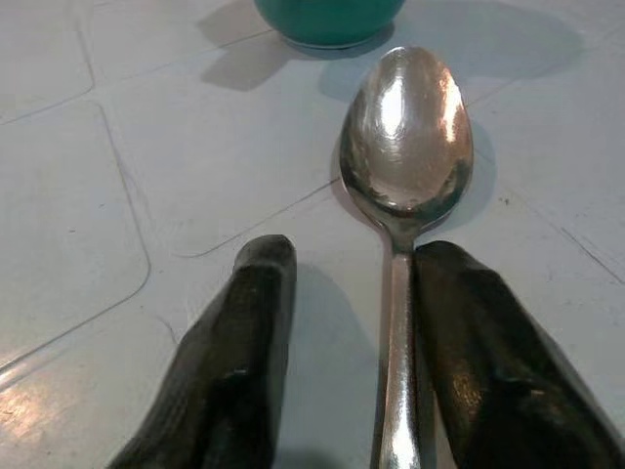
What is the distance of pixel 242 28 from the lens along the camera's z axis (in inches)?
7.93

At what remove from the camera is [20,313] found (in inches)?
4.16

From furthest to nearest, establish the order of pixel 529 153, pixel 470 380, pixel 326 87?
pixel 326 87, pixel 529 153, pixel 470 380

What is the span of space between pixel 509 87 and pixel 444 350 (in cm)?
13.4

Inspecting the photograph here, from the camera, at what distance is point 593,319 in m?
0.099

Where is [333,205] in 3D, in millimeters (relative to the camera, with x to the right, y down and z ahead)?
(7, -7, 124)

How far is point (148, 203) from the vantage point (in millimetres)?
129

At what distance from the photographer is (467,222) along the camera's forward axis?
0.387 ft

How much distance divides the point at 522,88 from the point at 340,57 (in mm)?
79

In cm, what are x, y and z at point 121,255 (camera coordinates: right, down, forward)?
(-5.6, 0.8, 11.6)

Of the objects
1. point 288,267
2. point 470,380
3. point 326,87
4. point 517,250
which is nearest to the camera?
point 470,380

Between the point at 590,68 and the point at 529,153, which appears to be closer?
the point at 529,153

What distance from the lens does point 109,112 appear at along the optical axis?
16.1 centimetres

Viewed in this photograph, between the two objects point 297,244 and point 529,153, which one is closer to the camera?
point 297,244

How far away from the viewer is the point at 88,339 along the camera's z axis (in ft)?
0.329

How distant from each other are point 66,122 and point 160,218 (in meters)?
0.072

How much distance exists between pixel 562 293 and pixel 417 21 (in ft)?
0.503

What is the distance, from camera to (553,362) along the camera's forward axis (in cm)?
6.0

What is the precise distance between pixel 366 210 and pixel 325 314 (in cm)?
3.6

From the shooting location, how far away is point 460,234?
0.381ft

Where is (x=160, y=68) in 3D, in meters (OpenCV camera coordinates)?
(-0.069, -0.072, 0.181)

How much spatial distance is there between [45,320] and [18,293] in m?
0.014

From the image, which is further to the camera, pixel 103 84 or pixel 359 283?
pixel 103 84
